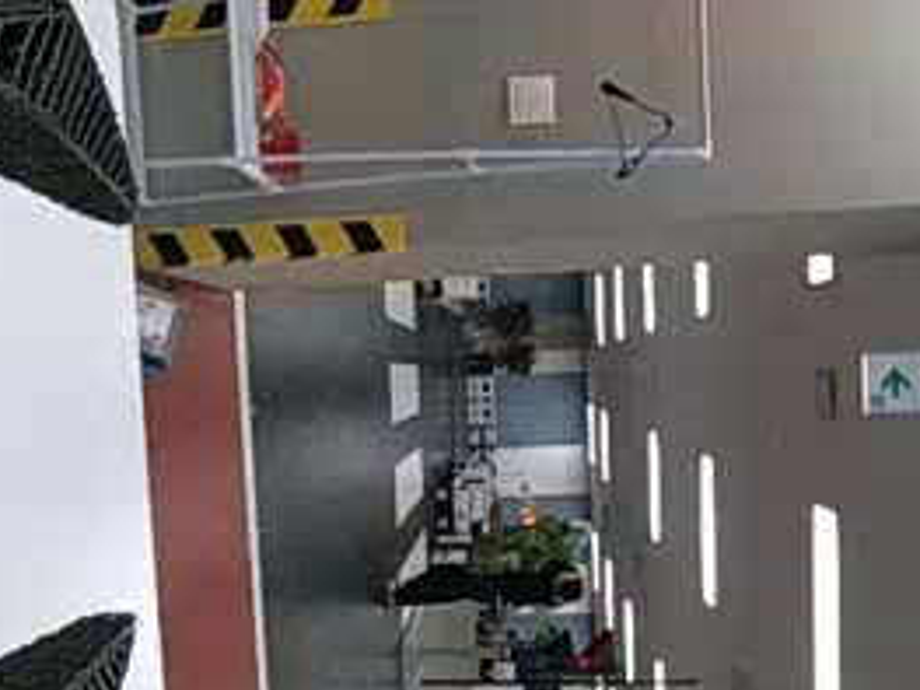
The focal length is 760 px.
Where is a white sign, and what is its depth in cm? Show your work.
Location: (893, 373)
Edge pixels: (895, 355), (895, 415)
Size in pixels = 415 - 355 = 60 px
Actual size ≈ 22.6 cm
Depth = focal length · actual size / size in pixels = 760 · 22.6 / 60 = 286.3 cm
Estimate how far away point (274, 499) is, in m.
3.493
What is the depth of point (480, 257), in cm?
239.1
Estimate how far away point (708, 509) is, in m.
6.410
